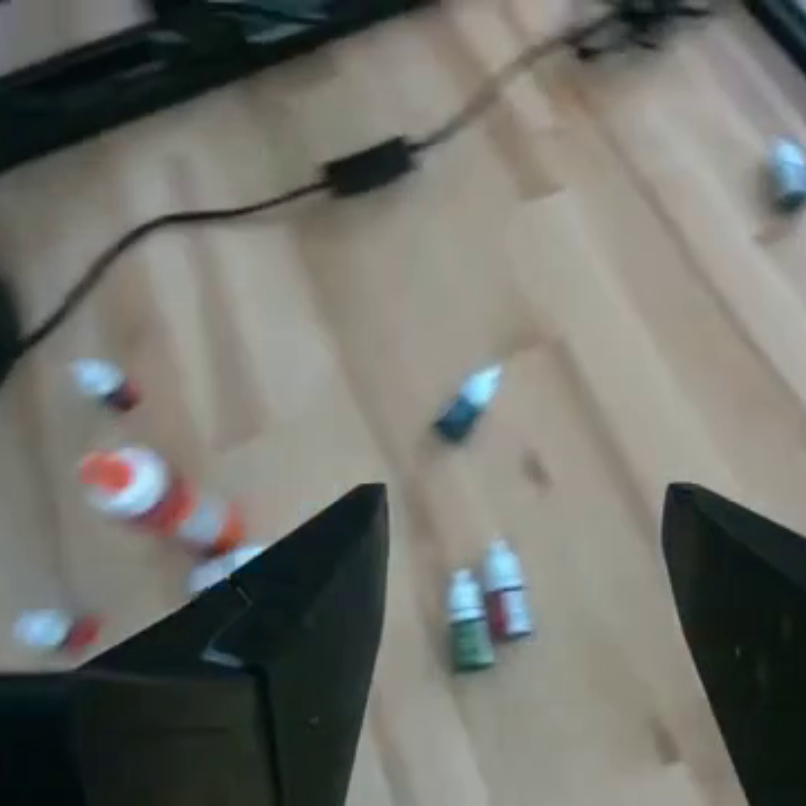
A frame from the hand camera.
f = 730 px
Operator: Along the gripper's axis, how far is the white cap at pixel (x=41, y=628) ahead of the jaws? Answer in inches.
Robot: Approximately 7.7 in.
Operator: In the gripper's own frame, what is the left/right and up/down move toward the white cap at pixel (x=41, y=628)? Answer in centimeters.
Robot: Shift 22.1 cm to the left and 17.2 cm down.
